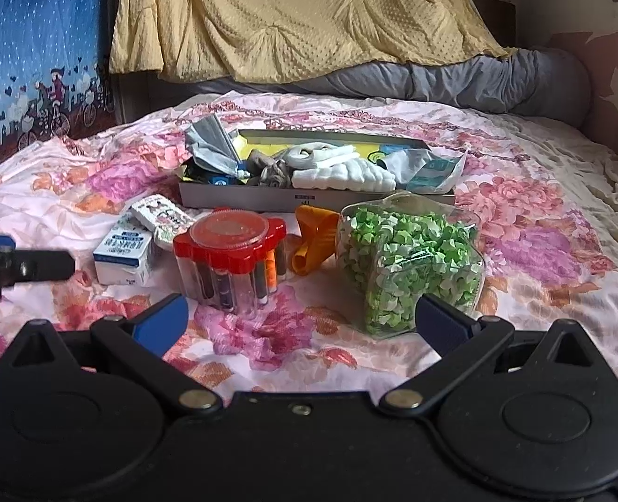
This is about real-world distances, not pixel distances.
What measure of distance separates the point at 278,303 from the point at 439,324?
0.18 meters

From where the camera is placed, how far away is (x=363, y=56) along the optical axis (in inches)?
38.89

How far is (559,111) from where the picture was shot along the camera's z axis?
35.35 inches

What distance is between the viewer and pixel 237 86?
1108 mm

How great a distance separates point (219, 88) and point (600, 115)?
1353 millimetres

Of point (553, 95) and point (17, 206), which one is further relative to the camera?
point (553, 95)

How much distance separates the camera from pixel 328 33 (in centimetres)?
106.0

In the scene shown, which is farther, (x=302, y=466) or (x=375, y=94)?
(x=375, y=94)

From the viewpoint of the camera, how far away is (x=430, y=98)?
38.83 inches

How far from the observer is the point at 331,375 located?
218 mm

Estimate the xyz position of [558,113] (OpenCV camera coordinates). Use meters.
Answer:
(0.850, -0.459, 0.902)

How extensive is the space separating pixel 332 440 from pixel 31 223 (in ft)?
1.72

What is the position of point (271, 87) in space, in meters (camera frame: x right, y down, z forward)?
(-0.129, -0.551, 1.094)

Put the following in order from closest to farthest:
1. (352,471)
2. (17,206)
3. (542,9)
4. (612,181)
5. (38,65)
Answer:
(352,471) < (17,206) < (612,181) < (38,65) < (542,9)

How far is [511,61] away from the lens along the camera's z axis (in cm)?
88.4

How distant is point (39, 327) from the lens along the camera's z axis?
7.4 centimetres

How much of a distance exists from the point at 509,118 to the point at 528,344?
3.662 feet

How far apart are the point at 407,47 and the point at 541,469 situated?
1181 millimetres

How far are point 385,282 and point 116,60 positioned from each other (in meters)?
1.36

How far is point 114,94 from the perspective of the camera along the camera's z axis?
4.154ft

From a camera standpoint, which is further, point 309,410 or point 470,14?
point 470,14

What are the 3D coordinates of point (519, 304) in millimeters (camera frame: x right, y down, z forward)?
(195, 51, 282)

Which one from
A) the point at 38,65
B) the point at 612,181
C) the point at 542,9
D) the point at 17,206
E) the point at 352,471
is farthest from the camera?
the point at 542,9
